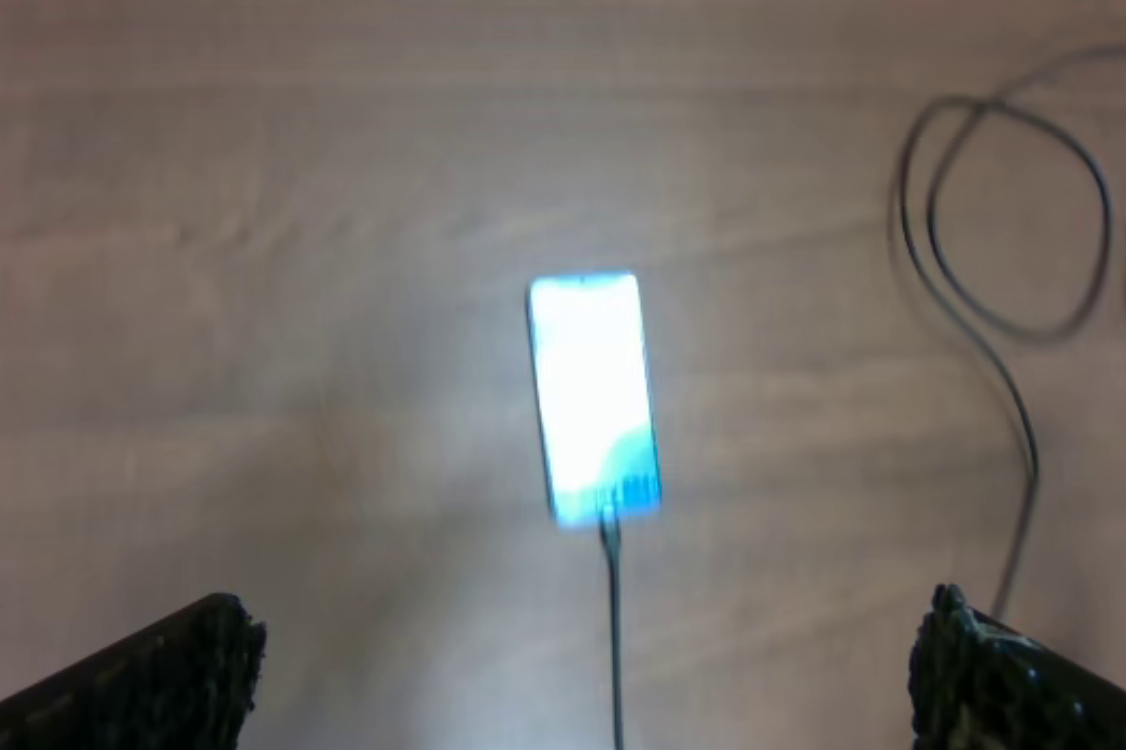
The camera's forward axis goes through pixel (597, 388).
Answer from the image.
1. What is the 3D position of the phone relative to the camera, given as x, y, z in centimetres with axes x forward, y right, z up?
(47.0, -1.0, 5.6)
